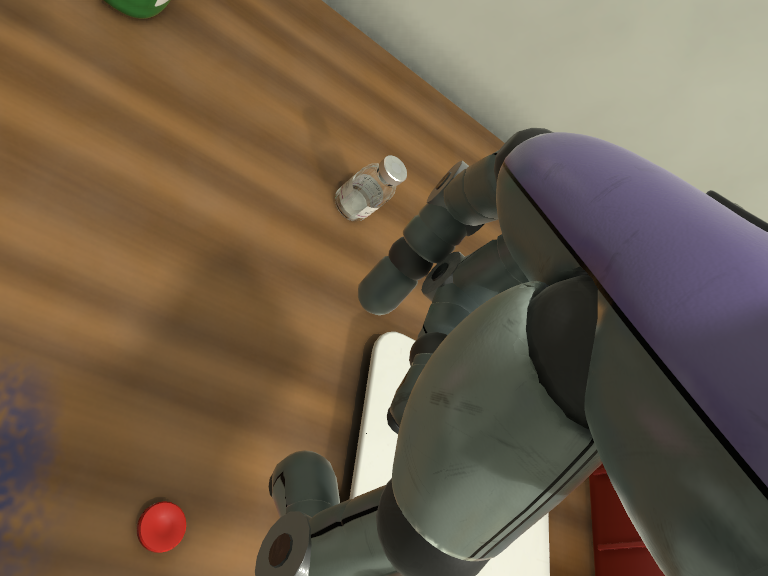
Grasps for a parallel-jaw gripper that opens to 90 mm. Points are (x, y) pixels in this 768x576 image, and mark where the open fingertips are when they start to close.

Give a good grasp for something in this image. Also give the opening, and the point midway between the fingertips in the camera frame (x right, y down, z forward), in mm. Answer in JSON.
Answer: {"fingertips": [[344, 163], [388, 219]], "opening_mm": 51, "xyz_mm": [-12, -69, 428]}

